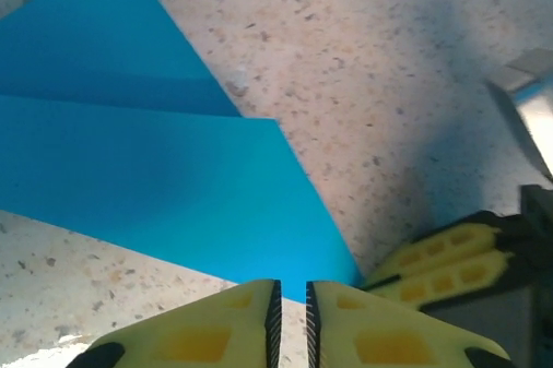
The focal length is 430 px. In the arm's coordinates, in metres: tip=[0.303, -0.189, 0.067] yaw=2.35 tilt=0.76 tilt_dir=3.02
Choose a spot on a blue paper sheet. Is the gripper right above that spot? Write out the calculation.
Blue paper sheet: pixel (192, 185)
Where the gripper would land: (198, 247)
Error right in the image: about -0.002 m
Error up in the image: about 0.020 m
Image right, in the arm's axes = (cos(yaw), sin(yaw)) = (cos(2.35), sin(2.35)) = (-0.703, 0.711)
Image up, in the arm's axes = (-sin(yaw), cos(yaw)) = (-0.711, -0.703)
Move = error right * image right + error up * image up = -0.002 * (-0.703, 0.711) + 0.020 * (-0.711, -0.703) = (-0.013, -0.015) m
Target = tip + move = (0.303, -0.189) + (-0.013, -0.015) = (0.290, -0.204) m
Length of the move = sqrt((-0.013)^2 + (-0.015)^2) = 0.01985 m
Lined up (within 0.02 m)? 0.01985 < 0.02, so yes
